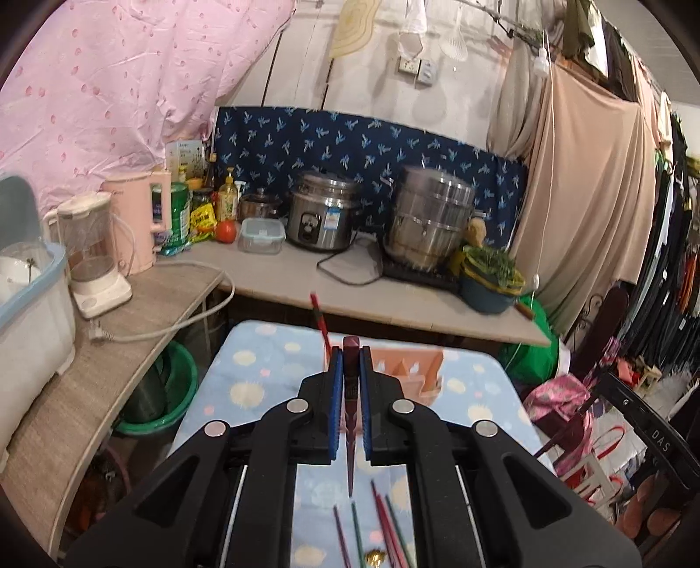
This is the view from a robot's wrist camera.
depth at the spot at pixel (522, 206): 101 cm
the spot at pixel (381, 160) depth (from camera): 104 cm
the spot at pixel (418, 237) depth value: 81 cm
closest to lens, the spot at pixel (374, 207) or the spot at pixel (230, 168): the spot at pixel (230, 168)
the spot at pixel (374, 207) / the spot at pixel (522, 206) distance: 70 cm
